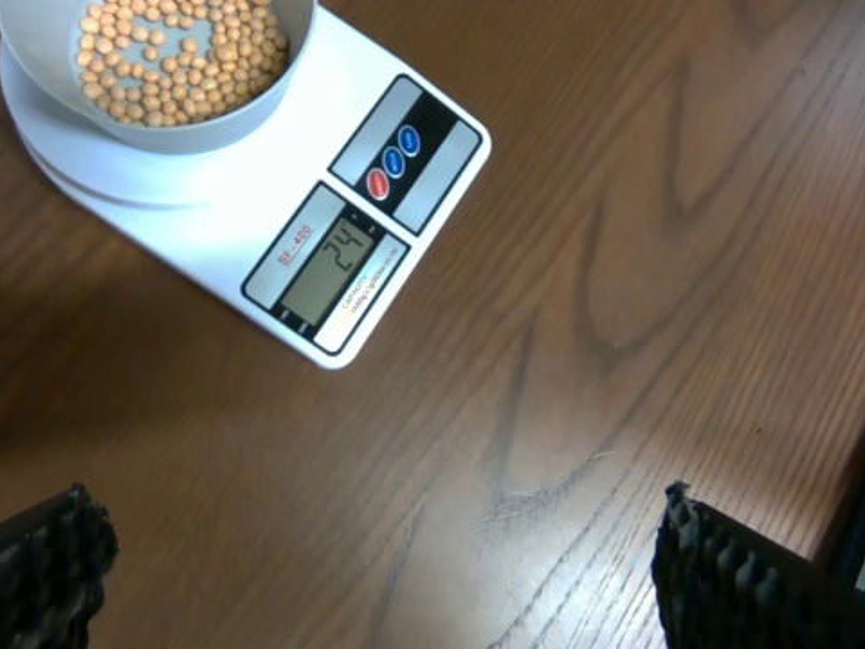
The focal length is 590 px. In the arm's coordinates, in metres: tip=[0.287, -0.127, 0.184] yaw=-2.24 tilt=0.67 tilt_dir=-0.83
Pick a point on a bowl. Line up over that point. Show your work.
Bowl: at (200, 136)
Where the gripper would land: (335, 477)
Offset right in the picture ≈ -0.059 m
Offset up in the picture ≈ 0.132 m
Picture right, in the arm's axes = (cos(yaw), sin(yaw)) = (cos(-2.24), sin(-2.24)) = (-0.620, -0.784)
Picture up, in the arm's axes = (-sin(yaw), cos(yaw)) = (0.784, -0.620)
Move = offset right × picture right + offset up × picture up = -0.059 × (-0.620, -0.784) + 0.132 × (0.784, -0.620) = (0.140, -0.036) m
Goal = tip + move = (0.287, -0.127) + (0.140, -0.036) = (0.427, -0.163) m
Length of the move = √(0.140² + (-0.036)²) = 0.145 m
Lined up before the move (within 0.02 m)? 0.145 ≥ 0.02, so no
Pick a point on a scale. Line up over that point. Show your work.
Scale: at (294, 217)
Where the gripper would land: (335, 477)
Offset right in the picture ≈ -0.023 m
Offset up in the picture ≈ 0.121 m
Picture right, in the arm's axes = (cos(yaw), sin(yaw)) = (cos(-2.24), sin(-2.24)) = (-0.620, -0.784)
Picture up, in the arm's axes = (-sin(yaw), cos(yaw)) = (0.784, -0.620)
Move = offset right × picture right + offset up × picture up = -0.023 × (-0.620, -0.784) + 0.121 × (0.784, -0.620) = (0.109, -0.057) m
Goal = tip + move = (0.287, -0.127) + (0.109, -0.057) = (0.396, -0.184) m
Length of the move = √(0.109² + (-0.057)²) = 0.123 m
Lined up before the move (within 0.02 m)? 0.123 ≥ 0.02, so no
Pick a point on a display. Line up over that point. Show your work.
Display: at (337, 258)
Where the gripper would land: (335, 477)
Offset right in the picture ≈ -0.002 m
Offset up in the picture ≈ 0.103 m
Picture right, in the arm's axes = (cos(yaw), sin(yaw)) = (cos(-2.24), sin(-2.24)) = (-0.620, -0.784)
Picture up, in the arm's axes = (-sin(yaw), cos(yaw)) = (0.784, -0.620)
Move = offset right × picture right + offset up × picture up = -0.002 × (-0.620, -0.784) + 0.103 × (0.784, -0.620) = (0.082, -0.062) m
Goal = tip + move = (0.287, -0.127) + (0.082, -0.062) = (0.369, -0.189) m
Length of the move = √(0.082² + (-0.062)²) = 0.103 m
Lined up before the move (within 0.02 m)? 0.103 ≥ 0.02, so no
